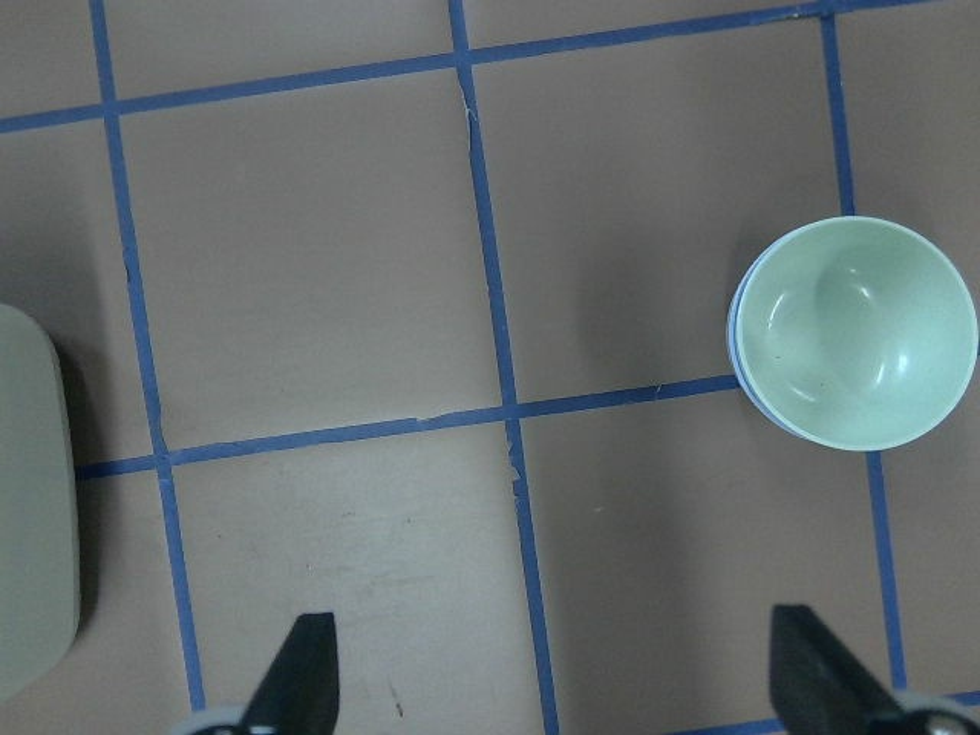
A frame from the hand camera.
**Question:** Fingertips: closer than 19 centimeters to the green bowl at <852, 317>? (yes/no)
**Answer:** No.

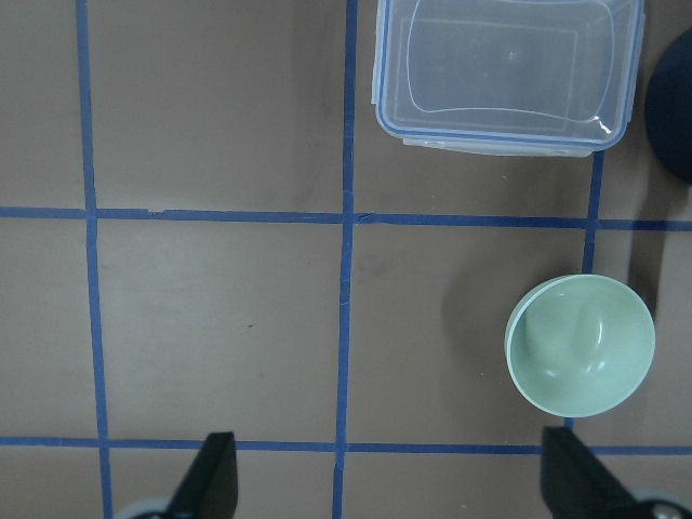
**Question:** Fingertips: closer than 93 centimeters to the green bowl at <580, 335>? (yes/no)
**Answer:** Yes.

